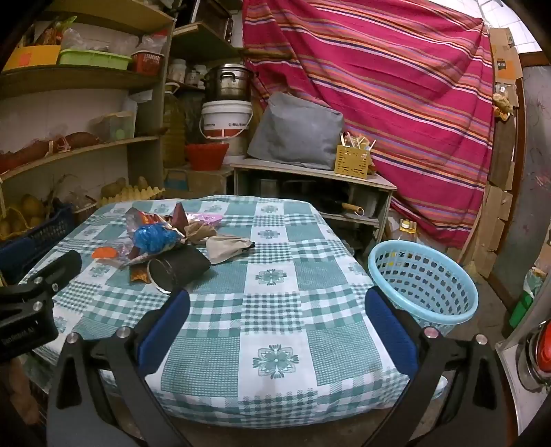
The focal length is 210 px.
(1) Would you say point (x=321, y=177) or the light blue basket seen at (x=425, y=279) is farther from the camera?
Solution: Seen from the camera, of point (x=321, y=177) and the light blue basket seen at (x=425, y=279) the further one is point (x=321, y=177).
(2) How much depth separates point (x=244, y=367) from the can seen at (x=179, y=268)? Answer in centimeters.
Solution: How much farther the can seen at (x=179, y=268) is than point (x=244, y=367) from the camera: 8.3 cm.
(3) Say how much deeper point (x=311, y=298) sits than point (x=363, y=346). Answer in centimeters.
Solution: The difference in camera distance, point (x=311, y=298) minus point (x=363, y=346), is 8.1 cm.
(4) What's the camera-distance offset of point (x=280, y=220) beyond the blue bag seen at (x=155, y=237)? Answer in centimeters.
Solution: The camera's distance to point (x=280, y=220) is greater than its distance to the blue bag seen at (x=155, y=237) by 29.7 cm.
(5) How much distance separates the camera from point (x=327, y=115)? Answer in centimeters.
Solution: The depth of point (x=327, y=115) is 86.7 cm.
